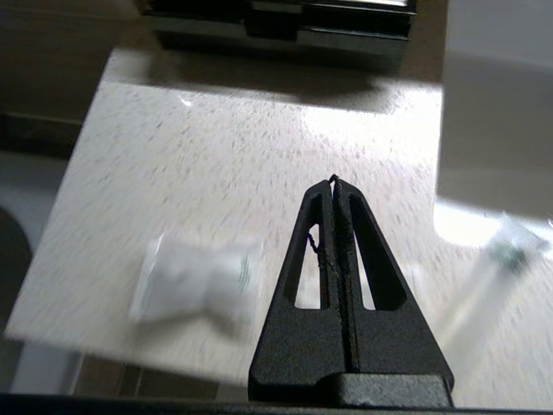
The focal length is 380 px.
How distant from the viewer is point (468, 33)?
0.42 metres

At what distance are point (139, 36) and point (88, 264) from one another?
218 mm

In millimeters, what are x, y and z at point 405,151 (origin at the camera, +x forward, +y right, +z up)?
(309, 108, 47)

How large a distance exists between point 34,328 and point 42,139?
46.5 centimetres

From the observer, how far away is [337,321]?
0.256 ft

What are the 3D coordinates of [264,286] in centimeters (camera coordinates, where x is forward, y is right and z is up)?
(29.3, -0.9, -6.1)

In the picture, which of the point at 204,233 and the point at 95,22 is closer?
the point at 204,233

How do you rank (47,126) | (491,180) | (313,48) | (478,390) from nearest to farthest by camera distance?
(478,390)
(313,48)
(491,180)
(47,126)

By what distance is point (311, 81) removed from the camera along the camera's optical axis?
1.107 feet

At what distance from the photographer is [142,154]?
1.123 feet

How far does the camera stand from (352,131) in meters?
0.32

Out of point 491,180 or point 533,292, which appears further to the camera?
point 491,180

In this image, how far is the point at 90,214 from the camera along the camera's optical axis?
0.34 metres

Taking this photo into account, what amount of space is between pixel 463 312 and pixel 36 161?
0.69 metres

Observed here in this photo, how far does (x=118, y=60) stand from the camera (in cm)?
36.7

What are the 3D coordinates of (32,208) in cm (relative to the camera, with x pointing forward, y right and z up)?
(65.0, -40.5, -0.2)

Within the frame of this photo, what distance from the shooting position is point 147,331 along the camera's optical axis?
11.91 inches

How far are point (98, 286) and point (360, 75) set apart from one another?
0.945 ft

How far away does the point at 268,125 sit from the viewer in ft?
1.09

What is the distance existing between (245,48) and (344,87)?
93mm

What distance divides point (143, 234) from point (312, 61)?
21.0 centimetres

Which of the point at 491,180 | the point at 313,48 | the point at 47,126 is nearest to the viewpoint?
the point at 313,48

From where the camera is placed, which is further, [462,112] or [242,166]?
[462,112]
